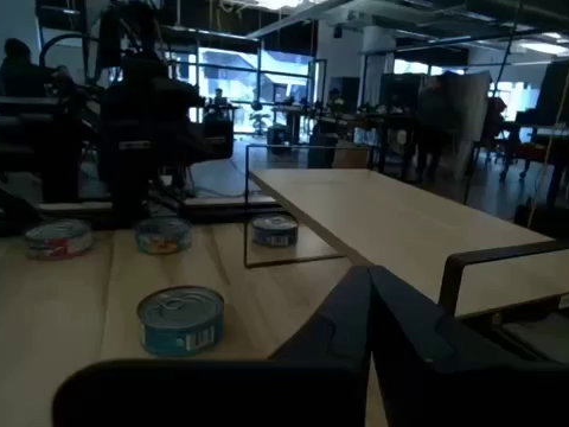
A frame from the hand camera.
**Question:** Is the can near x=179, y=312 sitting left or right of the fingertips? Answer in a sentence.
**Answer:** Compared with the jaws, the can near x=179, y=312 is off to the left.

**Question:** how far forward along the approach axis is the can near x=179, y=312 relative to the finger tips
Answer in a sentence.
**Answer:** The remaining forward travel before the fingers are even with the can near x=179, y=312 is 23.0 centimeters.

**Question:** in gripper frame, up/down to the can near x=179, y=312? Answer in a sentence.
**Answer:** The TCP, moving up or down in the tool frame to center on the can near x=179, y=312, needs to go 17.0 centimeters down.

